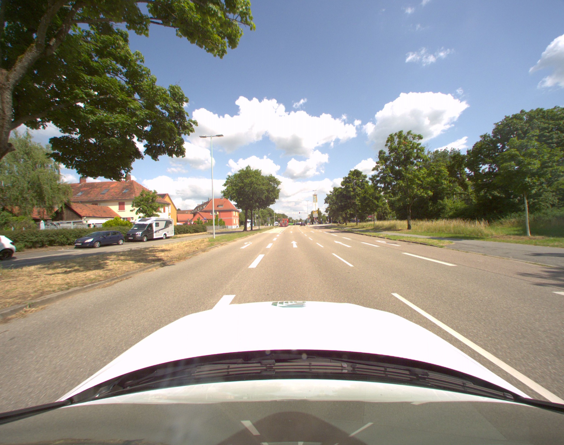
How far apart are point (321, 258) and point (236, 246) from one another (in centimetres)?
709

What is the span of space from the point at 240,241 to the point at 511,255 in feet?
54.1

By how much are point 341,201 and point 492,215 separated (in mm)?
25595

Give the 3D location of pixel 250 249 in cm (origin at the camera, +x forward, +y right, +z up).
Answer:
(1269, -216, -166)

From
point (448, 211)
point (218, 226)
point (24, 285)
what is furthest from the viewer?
point (218, 226)

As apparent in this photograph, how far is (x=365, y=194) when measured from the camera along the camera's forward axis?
3654cm

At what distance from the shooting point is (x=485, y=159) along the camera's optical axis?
27.4 meters

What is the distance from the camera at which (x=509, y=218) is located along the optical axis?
2375 cm

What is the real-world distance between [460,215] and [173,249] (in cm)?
3742

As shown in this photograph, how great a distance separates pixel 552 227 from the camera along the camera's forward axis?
16.8 m

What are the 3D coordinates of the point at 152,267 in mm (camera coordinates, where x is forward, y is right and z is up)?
(7325, -4638, -1597)

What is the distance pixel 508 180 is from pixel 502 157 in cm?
157

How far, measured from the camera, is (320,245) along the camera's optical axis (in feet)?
46.2

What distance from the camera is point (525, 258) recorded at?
326 inches

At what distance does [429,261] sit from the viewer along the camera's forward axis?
8.06 meters

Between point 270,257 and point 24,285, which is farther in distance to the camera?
point 270,257

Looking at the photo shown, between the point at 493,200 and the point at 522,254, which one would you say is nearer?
the point at 522,254

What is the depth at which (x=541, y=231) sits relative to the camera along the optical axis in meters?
15.7

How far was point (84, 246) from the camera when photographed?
18181mm

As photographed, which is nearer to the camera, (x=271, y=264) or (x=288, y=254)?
(x=271, y=264)

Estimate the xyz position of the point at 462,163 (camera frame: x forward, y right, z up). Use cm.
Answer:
(3380, 2829, 918)

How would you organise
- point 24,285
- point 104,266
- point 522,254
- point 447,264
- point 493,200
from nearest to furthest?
point 24,285, point 104,266, point 447,264, point 522,254, point 493,200

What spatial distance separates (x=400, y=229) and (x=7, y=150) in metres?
31.1
